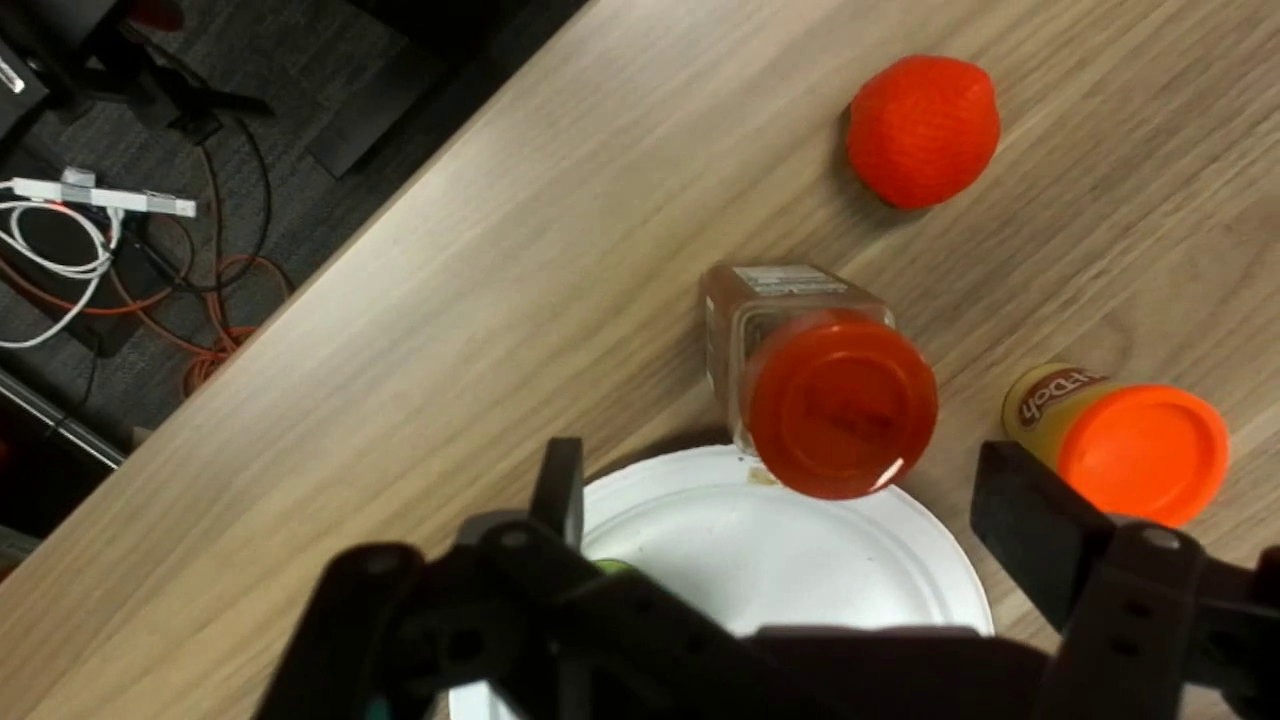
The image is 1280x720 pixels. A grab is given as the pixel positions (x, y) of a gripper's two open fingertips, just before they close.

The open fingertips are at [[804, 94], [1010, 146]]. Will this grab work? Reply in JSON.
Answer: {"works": true}

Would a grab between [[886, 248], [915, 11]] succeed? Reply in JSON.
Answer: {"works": false, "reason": "blocked"}

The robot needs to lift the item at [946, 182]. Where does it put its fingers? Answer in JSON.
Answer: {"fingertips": [[800, 62], [996, 203]]}

